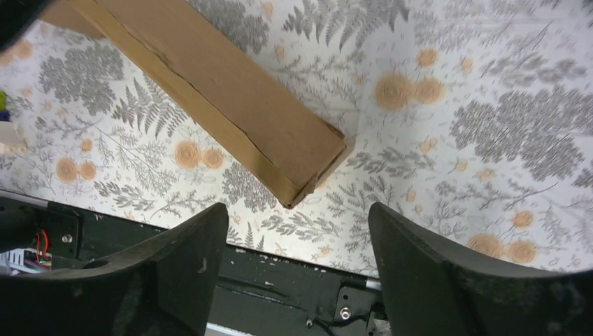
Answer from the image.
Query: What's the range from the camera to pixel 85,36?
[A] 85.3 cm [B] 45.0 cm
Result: B
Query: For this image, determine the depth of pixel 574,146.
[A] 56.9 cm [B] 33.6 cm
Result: B
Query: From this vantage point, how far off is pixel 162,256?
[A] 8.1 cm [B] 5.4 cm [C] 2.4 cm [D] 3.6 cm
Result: A
